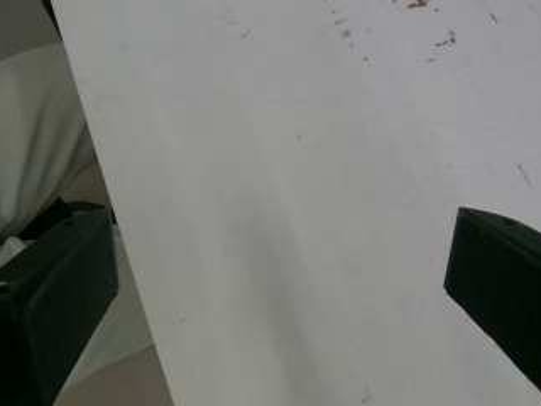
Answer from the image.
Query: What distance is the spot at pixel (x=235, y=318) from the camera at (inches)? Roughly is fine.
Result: Roughly 8 inches.
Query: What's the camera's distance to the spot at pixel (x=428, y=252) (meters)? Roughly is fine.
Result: 0.21 meters from the camera.
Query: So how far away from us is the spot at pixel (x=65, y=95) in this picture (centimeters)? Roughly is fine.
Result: Estimated at 39 centimeters.
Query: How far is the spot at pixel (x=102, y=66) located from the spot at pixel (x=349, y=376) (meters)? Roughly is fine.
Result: Close to 0.25 meters.
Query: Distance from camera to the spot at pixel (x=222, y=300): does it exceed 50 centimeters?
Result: no
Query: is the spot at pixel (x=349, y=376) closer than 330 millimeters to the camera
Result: yes
